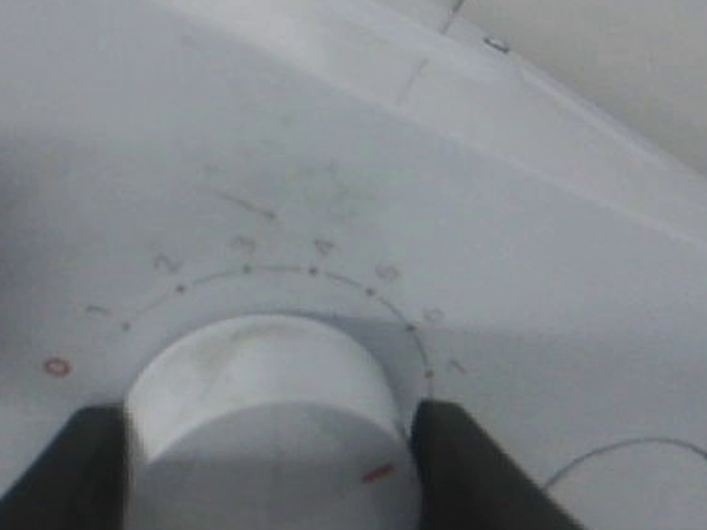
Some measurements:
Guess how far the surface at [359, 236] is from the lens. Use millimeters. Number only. 116
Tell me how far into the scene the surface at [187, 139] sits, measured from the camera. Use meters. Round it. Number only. 0.11
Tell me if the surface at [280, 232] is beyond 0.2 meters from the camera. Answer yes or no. No.
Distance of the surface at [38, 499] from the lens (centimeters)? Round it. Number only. 9
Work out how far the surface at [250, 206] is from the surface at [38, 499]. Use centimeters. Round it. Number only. 4
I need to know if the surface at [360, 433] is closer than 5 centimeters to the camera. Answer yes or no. No.
